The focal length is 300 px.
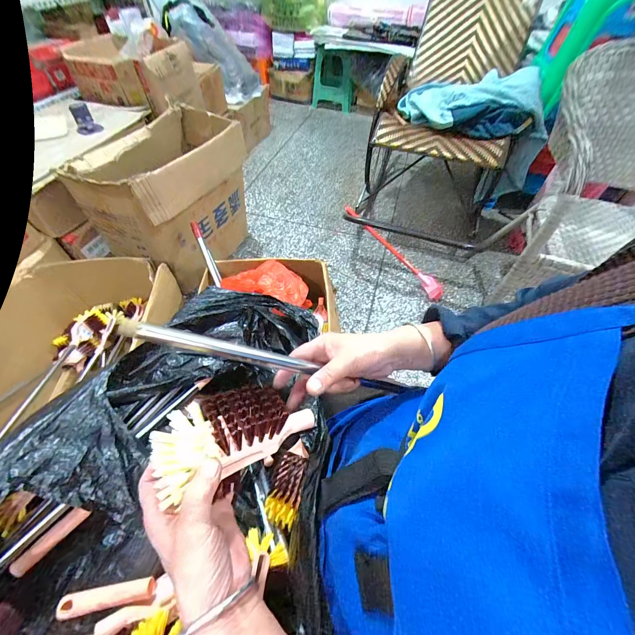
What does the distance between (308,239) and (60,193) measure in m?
0.917

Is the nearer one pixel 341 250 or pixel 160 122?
pixel 160 122

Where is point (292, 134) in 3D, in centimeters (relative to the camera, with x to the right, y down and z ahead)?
(-17.5, -126.5, 206.2)

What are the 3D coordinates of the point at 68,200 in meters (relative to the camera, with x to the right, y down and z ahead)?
(-0.782, -0.368, 0.932)

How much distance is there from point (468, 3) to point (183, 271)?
1653mm

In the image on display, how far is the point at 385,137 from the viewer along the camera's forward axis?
115.7 cm

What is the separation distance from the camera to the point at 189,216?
3.291ft

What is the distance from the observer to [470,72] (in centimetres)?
146.7

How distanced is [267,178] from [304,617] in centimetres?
185.9

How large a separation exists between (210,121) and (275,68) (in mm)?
1662

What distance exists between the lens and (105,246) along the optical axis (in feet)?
3.642

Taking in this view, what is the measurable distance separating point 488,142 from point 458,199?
501 millimetres

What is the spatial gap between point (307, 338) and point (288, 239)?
1003 mm

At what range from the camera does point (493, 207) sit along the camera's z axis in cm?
159.7

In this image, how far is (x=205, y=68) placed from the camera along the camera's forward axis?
4.869ft

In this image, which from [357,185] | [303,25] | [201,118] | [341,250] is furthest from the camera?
[303,25]

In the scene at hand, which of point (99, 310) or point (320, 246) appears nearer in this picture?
point (99, 310)

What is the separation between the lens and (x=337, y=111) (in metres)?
2.260

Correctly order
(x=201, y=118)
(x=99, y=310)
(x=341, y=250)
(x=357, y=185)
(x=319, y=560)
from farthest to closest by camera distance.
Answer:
1. (x=357, y=185)
2. (x=341, y=250)
3. (x=201, y=118)
4. (x=99, y=310)
5. (x=319, y=560)

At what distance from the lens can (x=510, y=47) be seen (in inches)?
53.47

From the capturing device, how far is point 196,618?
0.207 metres

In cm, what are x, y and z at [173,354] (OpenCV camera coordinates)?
(-23.2, 6.0, 47.9)

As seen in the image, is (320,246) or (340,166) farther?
(340,166)
